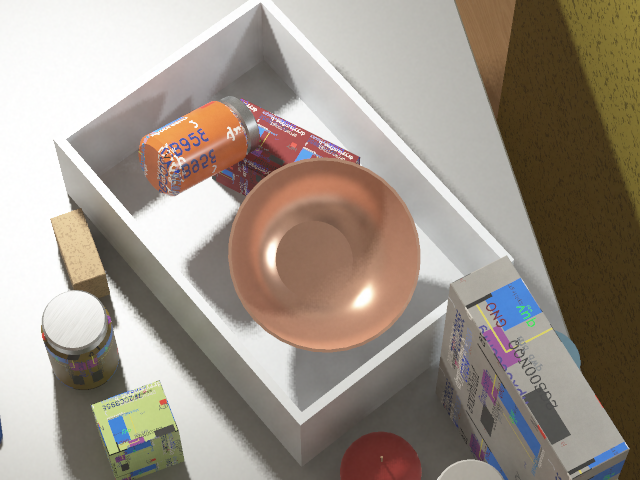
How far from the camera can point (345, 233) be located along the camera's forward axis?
2.08 m

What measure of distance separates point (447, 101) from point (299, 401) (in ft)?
1.20

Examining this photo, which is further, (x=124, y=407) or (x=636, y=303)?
(x=636, y=303)

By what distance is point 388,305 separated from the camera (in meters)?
2.04

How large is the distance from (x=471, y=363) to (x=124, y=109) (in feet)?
1.49

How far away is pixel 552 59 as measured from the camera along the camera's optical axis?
102.16 inches

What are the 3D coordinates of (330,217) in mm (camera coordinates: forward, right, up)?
(2076, 10, 22)

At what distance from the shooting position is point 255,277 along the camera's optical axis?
204.5 centimetres

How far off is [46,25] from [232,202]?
0.949 feet

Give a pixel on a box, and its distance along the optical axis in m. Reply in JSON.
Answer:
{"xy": [138, 432], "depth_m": 1.963}

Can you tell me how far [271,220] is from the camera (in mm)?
2058

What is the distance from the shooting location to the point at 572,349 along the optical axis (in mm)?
2072

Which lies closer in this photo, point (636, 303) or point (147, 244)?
point (147, 244)

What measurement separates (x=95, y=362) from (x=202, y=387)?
11.9 centimetres

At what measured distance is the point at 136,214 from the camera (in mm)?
2151

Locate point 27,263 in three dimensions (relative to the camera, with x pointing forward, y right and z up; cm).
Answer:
(213.2, -29.4, -2.4)

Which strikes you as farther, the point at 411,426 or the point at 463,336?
the point at 411,426

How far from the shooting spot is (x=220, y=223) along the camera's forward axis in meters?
2.15
